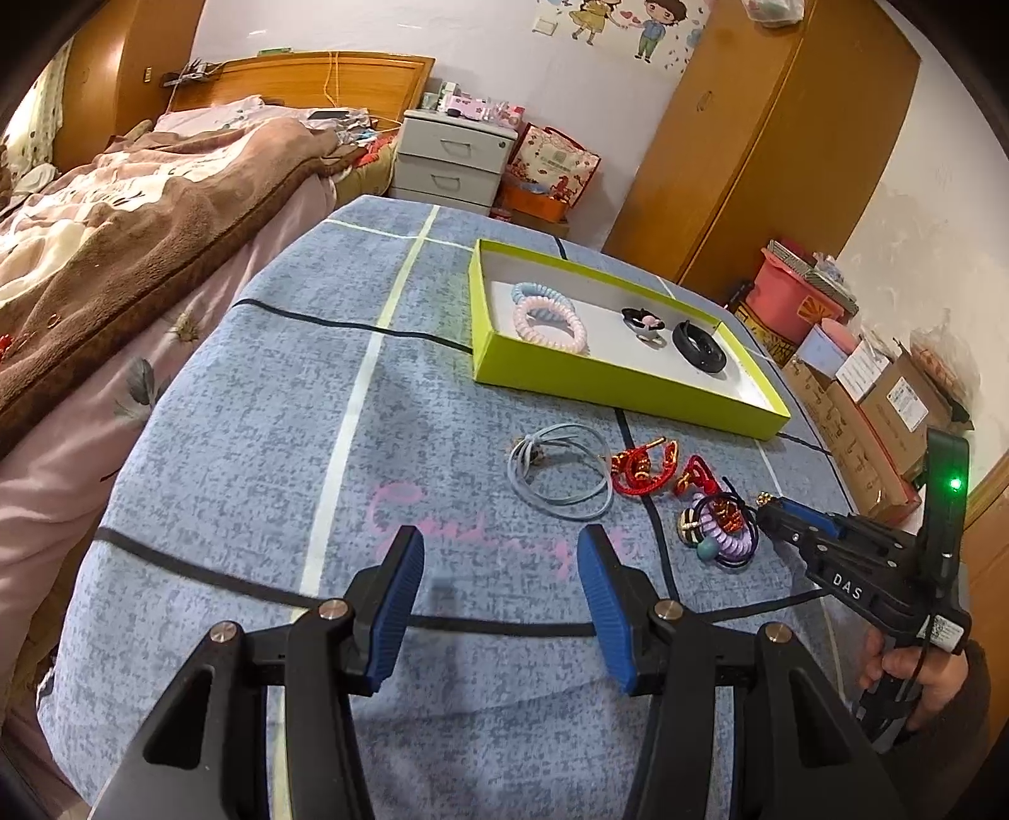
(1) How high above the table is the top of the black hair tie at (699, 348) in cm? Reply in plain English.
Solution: Measured up from the table, the highest point of the black hair tie at (699, 348) is at 1.8 centimetres.
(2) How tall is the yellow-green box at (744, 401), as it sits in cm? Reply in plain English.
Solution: As it sits, the yellow-green box at (744, 401) is 3.3 centimetres tall.
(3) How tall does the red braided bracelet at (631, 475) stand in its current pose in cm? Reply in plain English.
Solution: As it sits, the red braided bracelet at (631, 475) is 1.9 centimetres tall.
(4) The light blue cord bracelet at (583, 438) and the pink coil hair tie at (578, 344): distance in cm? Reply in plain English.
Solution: Taking depth into account, the light blue cord bracelet at (583, 438) and the pink coil hair tie at (578, 344) are 8.0 centimetres apart.
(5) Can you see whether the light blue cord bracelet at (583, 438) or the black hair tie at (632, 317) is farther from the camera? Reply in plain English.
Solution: From the camera's viewpoint, the farther of the light blue cord bracelet at (583, 438) and the black hair tie at (632, 317) is the black hair tie.
